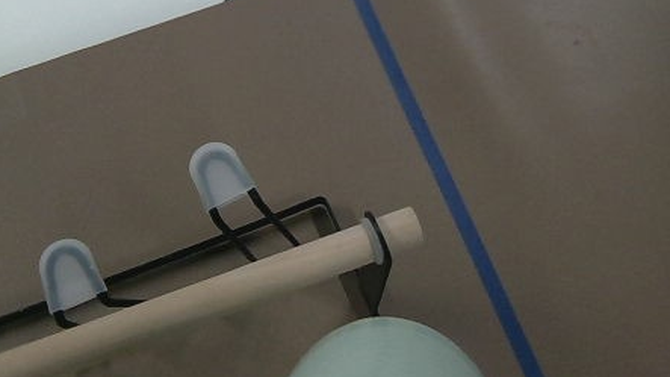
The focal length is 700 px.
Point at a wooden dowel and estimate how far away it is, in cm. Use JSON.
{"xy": [23, 367], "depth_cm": 22.6}
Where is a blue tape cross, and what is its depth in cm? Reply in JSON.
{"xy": [490, 279], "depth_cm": 41.0}
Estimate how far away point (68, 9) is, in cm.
59.8
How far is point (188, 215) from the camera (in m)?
0.427
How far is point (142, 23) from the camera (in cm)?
59.3
